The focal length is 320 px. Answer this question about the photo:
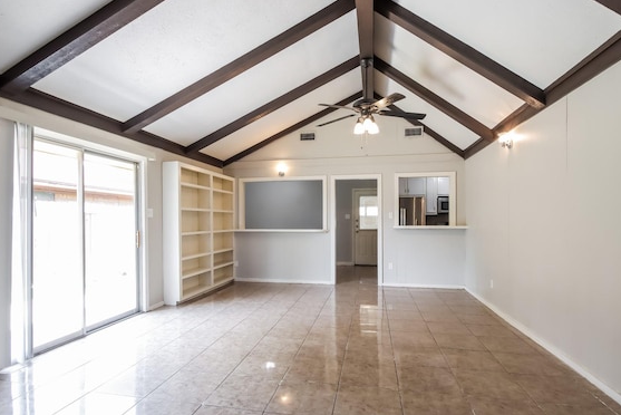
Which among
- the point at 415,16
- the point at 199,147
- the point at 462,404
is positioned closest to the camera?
the point at 462,404

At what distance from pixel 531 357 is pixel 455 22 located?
3.06 m

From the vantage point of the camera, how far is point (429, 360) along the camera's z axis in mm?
2789

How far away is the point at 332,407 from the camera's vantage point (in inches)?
81.5

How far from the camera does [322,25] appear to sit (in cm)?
339

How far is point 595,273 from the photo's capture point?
2372mm

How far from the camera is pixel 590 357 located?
2.45 m

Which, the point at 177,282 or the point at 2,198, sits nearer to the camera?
the point at 2,198

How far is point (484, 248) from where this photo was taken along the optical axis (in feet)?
15.5

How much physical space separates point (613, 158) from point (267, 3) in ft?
9.73

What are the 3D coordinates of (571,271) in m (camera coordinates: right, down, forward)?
(2.16, 0.53, 2.66)

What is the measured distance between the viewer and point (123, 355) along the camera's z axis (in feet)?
9.52

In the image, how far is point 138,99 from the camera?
11.9 feet

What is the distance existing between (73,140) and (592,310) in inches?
192

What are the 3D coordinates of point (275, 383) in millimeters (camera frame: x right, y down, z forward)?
(-264, 1341, 2391)

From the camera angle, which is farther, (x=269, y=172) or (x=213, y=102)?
(x=269, y=172)

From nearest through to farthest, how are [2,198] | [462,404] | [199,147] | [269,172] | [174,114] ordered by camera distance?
[462,404] → [2,198] → [174,114] → [199,147] → [269,172]

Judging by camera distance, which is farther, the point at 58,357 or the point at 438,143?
the point at 438,143

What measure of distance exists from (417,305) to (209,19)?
4307mm

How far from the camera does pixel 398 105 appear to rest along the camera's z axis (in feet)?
18.2

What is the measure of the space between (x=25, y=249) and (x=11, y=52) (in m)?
1.56

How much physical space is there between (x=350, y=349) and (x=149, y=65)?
132 inches

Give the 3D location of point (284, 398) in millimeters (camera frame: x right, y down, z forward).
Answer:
(-178, 1331, 2176)
